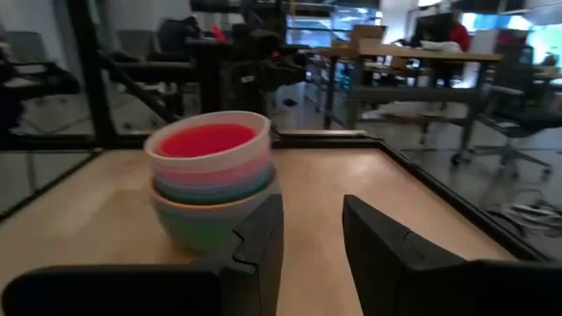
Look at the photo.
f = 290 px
point x=115, y=194 distance from viewpoint	51 centimeters
point x=276, y=230 to point x=115, y=194 dist	52 centimeters
point x=212, y=147/point x=114, y=141 farther from lens	Point x=114, y=141
deeper object, the red bowl at pixel x=207, y=139 vs point x=234, y=260	The red bowl at pixel x=207, y=139
deeper of point x=336, y=271 and point x=276, y=230	Point x=336, y=271
